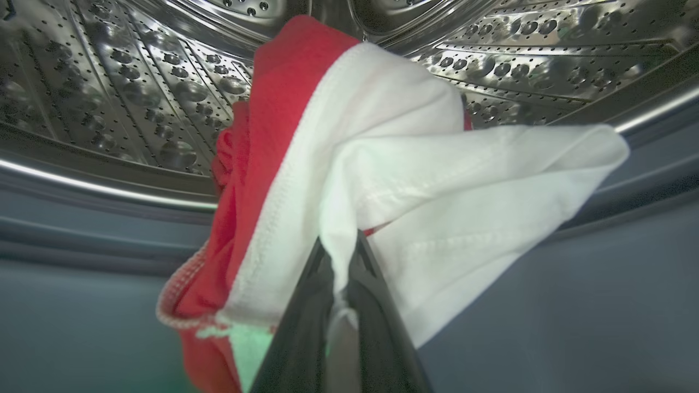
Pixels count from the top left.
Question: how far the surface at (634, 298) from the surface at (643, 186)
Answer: roughly 8 cm

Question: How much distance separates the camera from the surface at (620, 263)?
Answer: roughly 18 cm

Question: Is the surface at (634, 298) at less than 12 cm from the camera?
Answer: no

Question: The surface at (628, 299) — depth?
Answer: roughly 18 cm

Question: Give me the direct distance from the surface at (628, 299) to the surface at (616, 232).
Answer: roughly 5 cm

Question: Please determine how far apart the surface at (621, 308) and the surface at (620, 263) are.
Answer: roughly 3 cm

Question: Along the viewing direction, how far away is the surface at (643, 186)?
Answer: roughly 17 cm

